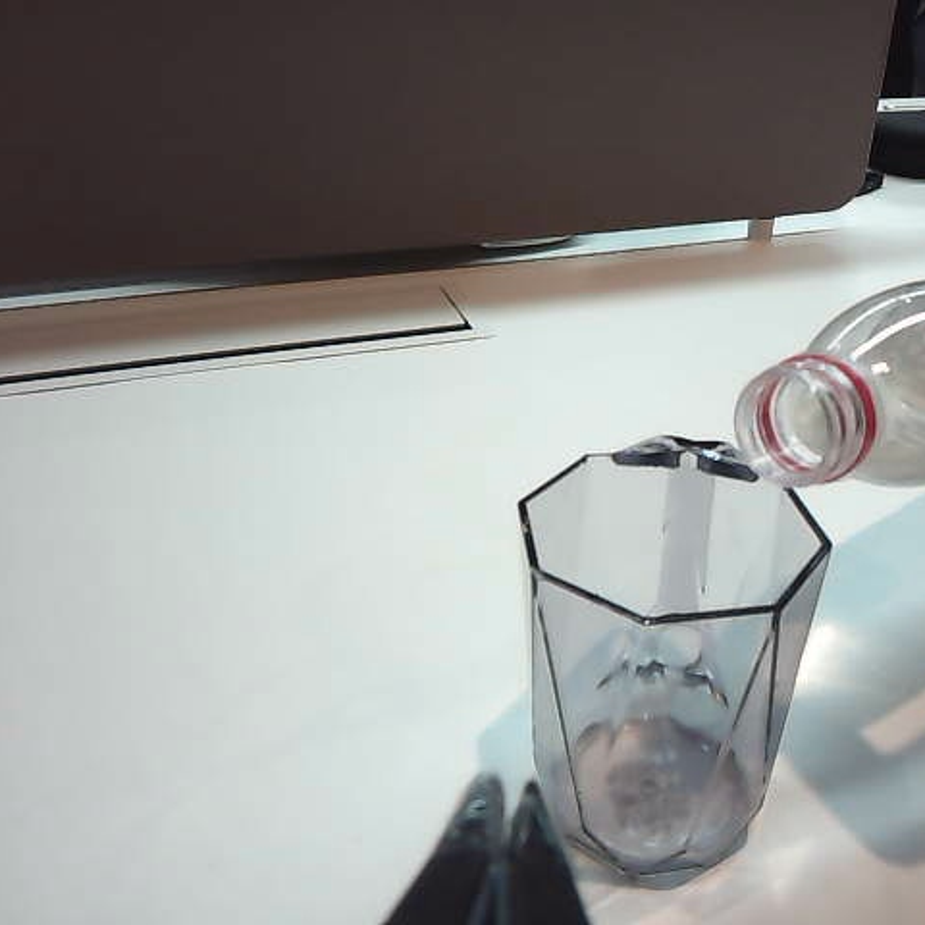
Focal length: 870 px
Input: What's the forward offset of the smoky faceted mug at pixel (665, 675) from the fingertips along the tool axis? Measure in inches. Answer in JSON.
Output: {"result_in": 3.7}
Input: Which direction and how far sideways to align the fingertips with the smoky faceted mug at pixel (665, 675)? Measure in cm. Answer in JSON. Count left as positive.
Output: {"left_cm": -2.5}
